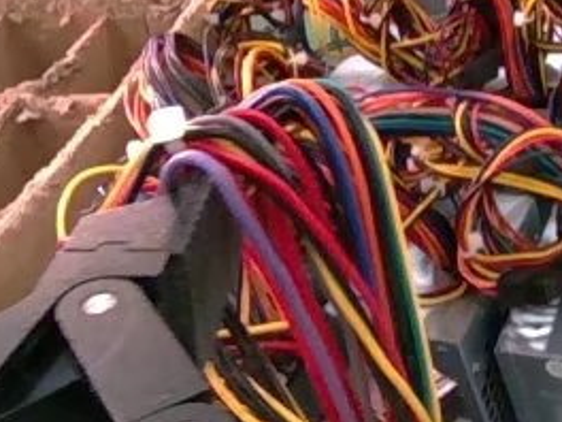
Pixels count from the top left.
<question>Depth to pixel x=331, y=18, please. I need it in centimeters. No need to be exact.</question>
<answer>Around 43 cm.</answer>
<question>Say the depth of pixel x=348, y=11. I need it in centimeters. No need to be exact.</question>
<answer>About 42 cm from the camera.</answer>
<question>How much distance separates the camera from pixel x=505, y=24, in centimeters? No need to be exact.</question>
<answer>Looks like 38 cm.</answer>
